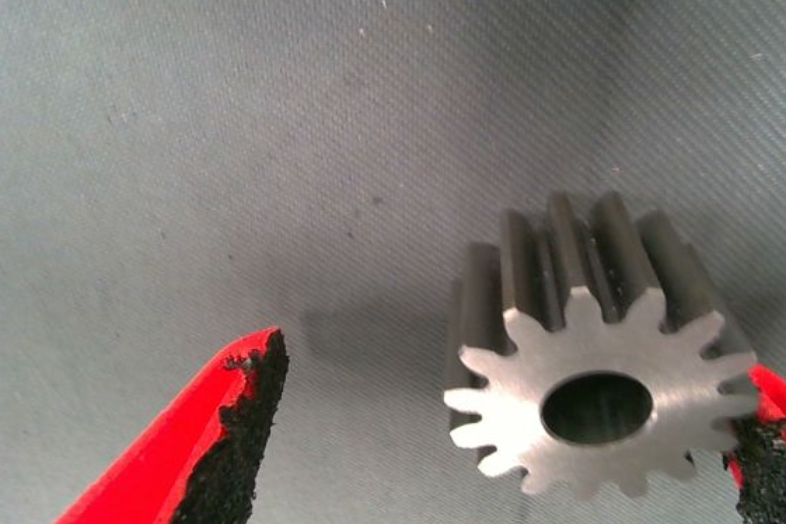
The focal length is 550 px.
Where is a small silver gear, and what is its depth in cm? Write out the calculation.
Location: (596, 390)
Edge pixels: (595, 208), (602, 484)
Apparent size = sqrt((602 - 595)**2 + (484 - 208)**2) = 276 px
True size ~ 4.2 cm
Depth = focal length * true size / apparent size = 550 * 4.2 / 276 = 8.4 cm
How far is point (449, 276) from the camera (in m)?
0.095
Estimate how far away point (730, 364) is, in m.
0.069
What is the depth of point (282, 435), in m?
0.122
